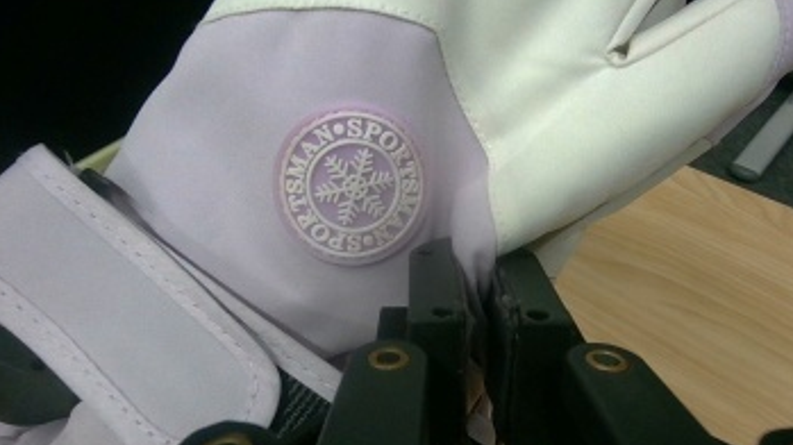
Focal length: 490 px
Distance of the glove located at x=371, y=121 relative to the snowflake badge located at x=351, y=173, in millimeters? Looks like 10 millimeters.
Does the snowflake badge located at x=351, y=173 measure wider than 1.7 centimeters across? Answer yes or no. yes
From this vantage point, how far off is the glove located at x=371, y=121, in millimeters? 92 millimeters from the camera.
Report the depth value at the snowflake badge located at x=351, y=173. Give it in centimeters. Close to 9.4 centimeters.
